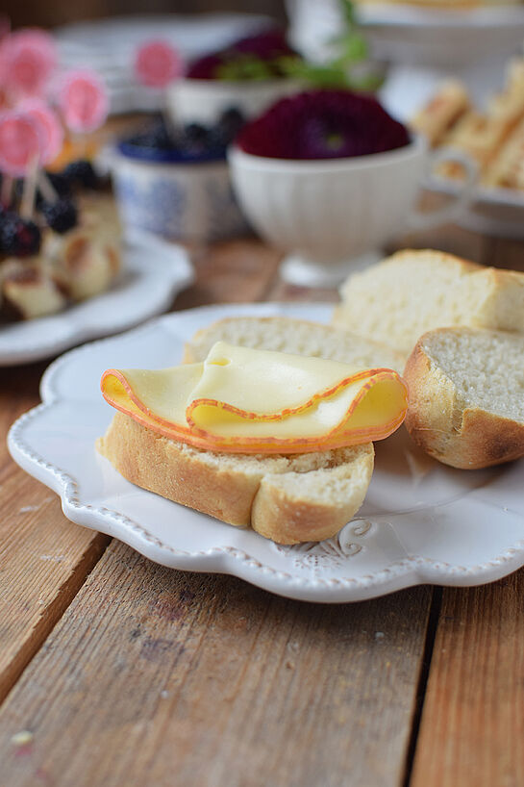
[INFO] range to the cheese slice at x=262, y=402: 0.432 m
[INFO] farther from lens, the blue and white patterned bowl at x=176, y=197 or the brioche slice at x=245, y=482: The blue and white patterned bowl
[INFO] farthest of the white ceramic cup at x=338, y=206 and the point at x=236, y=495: The white ceramic cup at x=338, y=206
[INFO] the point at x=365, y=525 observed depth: 0.425 m
